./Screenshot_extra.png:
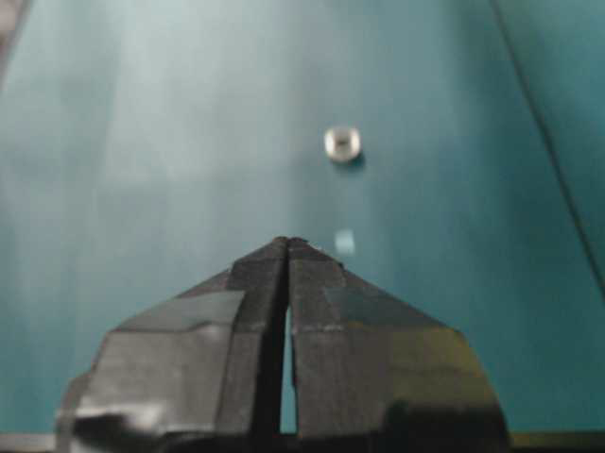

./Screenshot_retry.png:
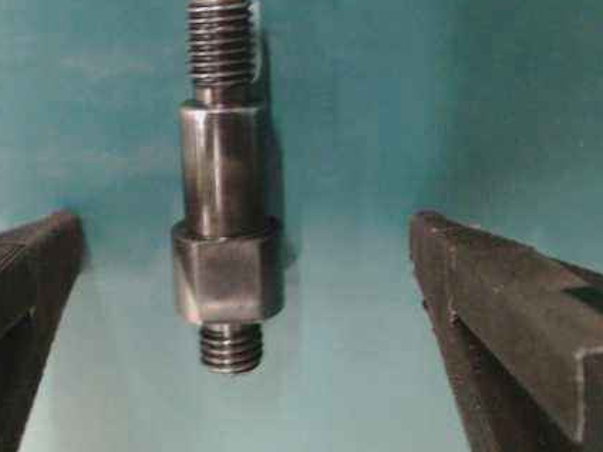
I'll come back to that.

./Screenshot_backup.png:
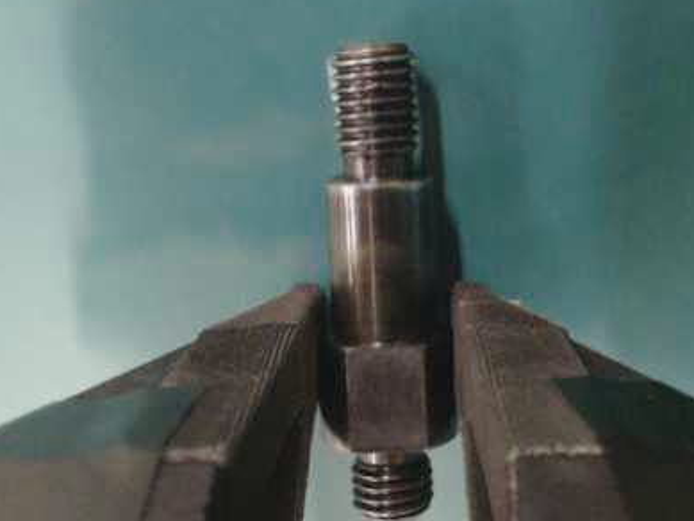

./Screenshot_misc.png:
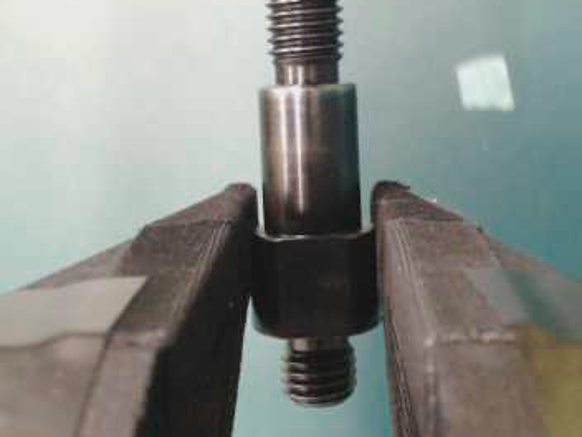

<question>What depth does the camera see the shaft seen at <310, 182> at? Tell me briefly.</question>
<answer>Somewhere near 15.6 centimetres.</answer>
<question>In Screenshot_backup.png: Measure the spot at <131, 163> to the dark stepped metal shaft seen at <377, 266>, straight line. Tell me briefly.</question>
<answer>About 3.6 centimetres, straight-line.</answer>
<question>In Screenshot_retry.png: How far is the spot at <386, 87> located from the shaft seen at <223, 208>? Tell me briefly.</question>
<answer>Close to 3.5 centimetres.</answer>
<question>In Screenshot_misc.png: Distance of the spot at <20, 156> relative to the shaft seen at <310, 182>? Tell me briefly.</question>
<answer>Straight line: 12.0 centimetres.</answer>
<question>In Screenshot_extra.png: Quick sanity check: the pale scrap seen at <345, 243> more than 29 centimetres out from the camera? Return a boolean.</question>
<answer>true</answer>
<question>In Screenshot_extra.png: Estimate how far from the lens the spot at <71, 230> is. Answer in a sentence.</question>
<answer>The depth is 42.4 centimetres.</answer>
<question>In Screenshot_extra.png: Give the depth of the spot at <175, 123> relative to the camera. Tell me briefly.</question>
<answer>Looks like 46.5 centimetres.</answer>
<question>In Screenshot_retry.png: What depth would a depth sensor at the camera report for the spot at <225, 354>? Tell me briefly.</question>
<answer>15.4 centimetres, roughly.</answer>
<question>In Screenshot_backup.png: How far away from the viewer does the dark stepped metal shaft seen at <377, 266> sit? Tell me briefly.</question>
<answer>Maybe 15.7 centimetres.</answer>
